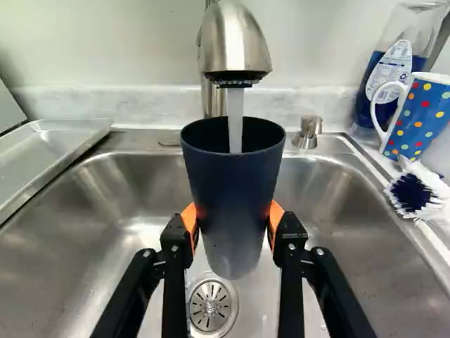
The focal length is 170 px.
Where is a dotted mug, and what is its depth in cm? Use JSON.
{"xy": [420, 117], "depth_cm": 26.2}
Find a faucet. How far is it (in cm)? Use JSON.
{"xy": [233, 51], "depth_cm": 10.7}
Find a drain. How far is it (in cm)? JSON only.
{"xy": [213, 305], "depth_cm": 33.2}
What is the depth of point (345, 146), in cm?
36.3
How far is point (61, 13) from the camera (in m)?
0.314
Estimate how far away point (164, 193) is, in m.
0.404
